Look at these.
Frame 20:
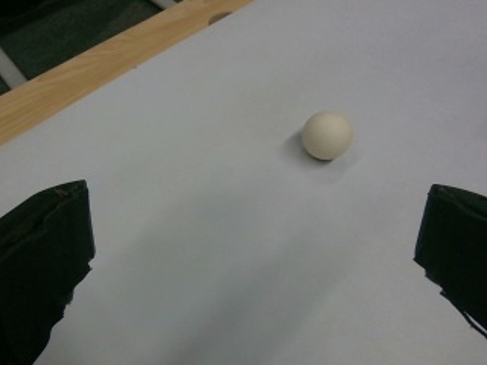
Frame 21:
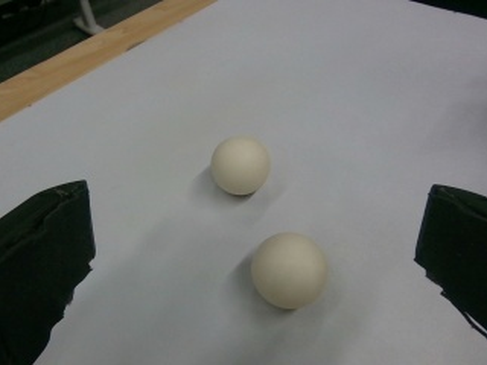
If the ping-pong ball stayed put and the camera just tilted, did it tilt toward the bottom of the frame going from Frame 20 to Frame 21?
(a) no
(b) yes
(a)
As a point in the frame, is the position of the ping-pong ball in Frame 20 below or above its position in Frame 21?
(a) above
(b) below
(a)
